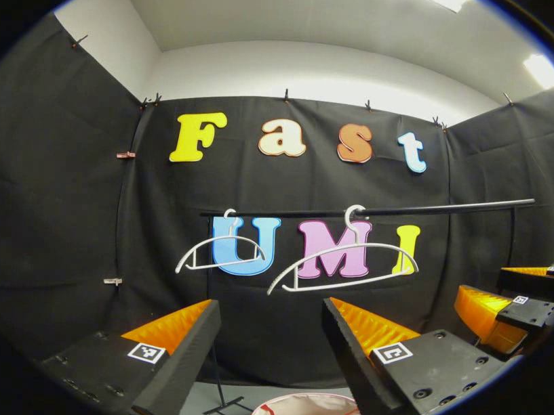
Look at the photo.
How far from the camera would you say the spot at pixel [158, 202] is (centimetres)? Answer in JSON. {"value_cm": 94.9}
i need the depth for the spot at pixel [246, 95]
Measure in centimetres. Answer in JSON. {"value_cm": 112.0}
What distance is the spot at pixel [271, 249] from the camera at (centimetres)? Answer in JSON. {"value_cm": 94.2}
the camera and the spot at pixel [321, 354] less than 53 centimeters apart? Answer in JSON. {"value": false}
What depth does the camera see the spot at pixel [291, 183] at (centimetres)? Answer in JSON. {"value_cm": 102.8}
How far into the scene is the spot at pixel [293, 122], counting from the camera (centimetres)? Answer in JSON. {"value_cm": 109.3}
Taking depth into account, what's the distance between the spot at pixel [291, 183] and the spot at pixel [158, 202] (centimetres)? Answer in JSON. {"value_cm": 66.3}
